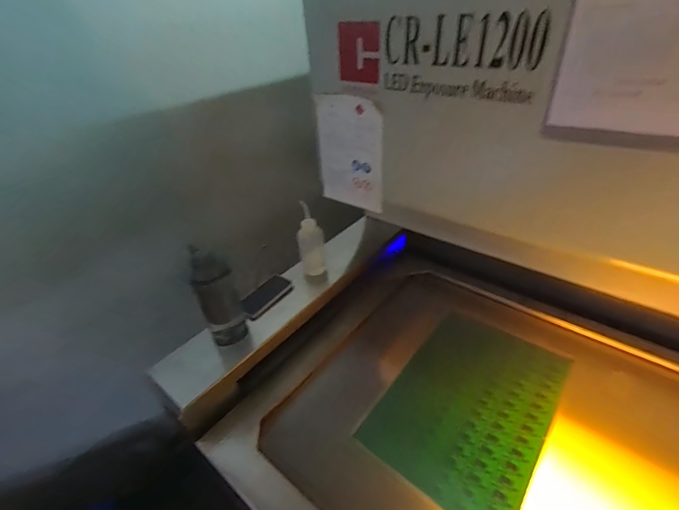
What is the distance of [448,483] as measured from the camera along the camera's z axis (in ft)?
2.187

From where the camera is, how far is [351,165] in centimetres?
91.9

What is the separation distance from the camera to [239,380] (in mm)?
799

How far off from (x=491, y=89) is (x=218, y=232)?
977mm

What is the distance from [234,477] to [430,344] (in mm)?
539

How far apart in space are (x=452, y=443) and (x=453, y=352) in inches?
8.87

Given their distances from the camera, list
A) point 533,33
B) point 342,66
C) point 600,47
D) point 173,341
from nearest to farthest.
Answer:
point 600,47 → point 533,33 → point 342,66 → point 173,341

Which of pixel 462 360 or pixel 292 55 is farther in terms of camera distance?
pixel 292 55

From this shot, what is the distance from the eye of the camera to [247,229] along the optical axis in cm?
136.9

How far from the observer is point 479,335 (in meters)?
0.904

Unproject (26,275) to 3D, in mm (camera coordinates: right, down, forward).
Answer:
(-580, 39, 653)

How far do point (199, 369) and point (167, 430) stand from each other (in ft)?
2.459

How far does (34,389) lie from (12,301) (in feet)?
1.116

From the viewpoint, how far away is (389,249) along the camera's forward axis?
1.158 meters

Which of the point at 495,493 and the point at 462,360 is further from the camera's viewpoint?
the point at 462,360

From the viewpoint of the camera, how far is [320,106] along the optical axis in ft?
2.884

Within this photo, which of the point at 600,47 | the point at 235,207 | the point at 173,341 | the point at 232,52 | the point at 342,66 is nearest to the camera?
the point at 600,47

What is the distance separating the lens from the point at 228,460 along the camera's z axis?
70.8 centimetres

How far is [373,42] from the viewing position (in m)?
0.727

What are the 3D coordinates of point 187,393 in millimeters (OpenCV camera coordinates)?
(-340, 311, 789)

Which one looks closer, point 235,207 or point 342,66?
point 342,66

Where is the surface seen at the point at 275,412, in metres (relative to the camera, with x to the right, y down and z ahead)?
(-0.145, 0.354, 0.791)

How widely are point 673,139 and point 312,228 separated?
73.4cm
